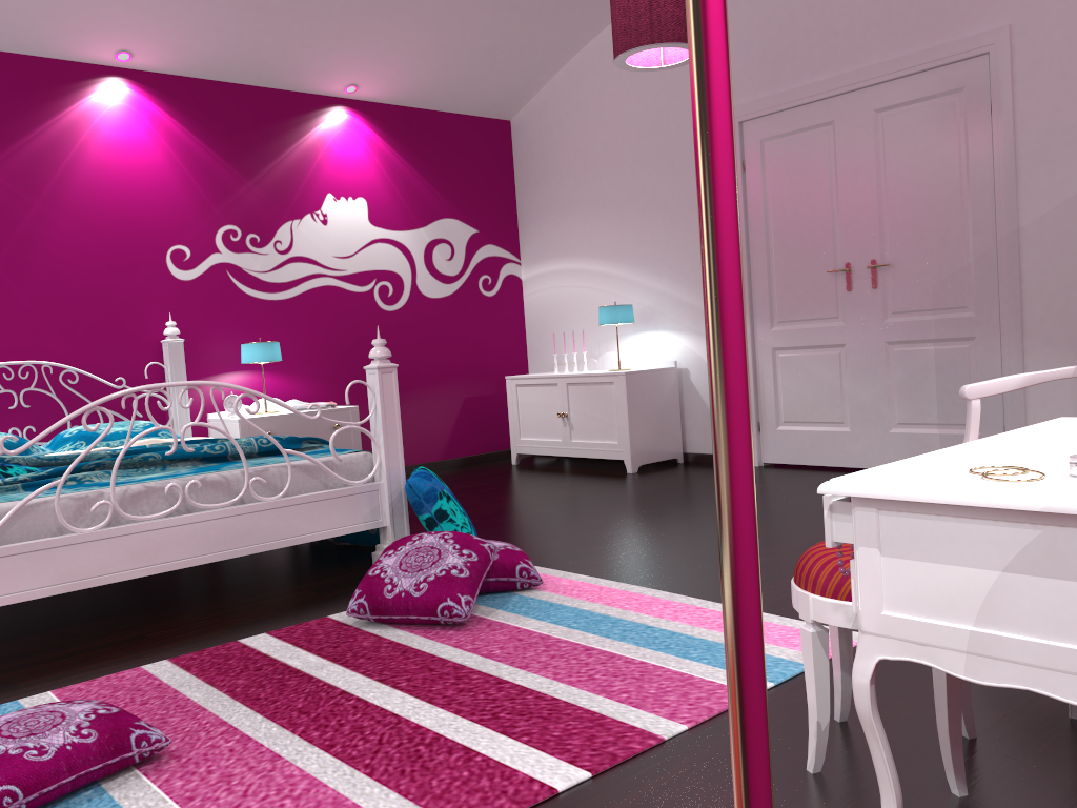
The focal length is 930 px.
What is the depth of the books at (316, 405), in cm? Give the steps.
Opposite edges: (294, 405), (338, 405)
Actual span ≈ 26.5 cm
Apparent span = 338 - 294 = 44 px
Distance from the camera = focal length * actual span / apparent span = 930 * 26.5 / 44 = 560.1 cm
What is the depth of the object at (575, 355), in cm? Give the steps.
Opposite edges: (574, 331), (573, 372)
Actual span ≈ 27.5 cm
Apparent span = sqrt((574 - 573)^2 + (372 - 331)^2) = 41 px
Distance from the camera = focal length * actual span / apparent span = 930 * 27.5 / 41 = 623.8 cm
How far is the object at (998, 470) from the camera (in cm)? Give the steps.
Opposite edges: (969, 471), (1030, 470)
Actual span ≈ 8.1 cm
Apparent span = sqrt((1030 - 969)^2 + (471 - 470)^2) = 61 px
Distance from the camera = focal length * actual span / apparent span = 930 * 8.1 / 61 = 123.5 cm
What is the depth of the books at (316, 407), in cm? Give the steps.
Opposite edges: (293, 405), (338, 405)
Actual span ≈ 26.8 cm
Apparent span = 338 - 293 = 45 px
Distance from the camera = focal length * actual span / apparent span = 930 * 26.8 / 45 = 553.9 cm
